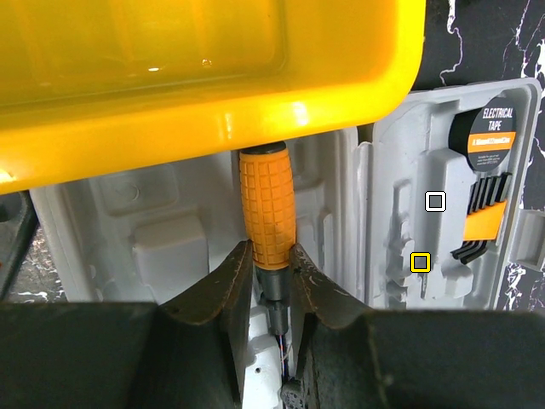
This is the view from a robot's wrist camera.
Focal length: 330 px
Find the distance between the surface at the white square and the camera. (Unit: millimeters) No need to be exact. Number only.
194
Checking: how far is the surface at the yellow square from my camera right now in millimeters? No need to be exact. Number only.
208
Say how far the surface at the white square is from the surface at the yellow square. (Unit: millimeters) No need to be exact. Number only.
40
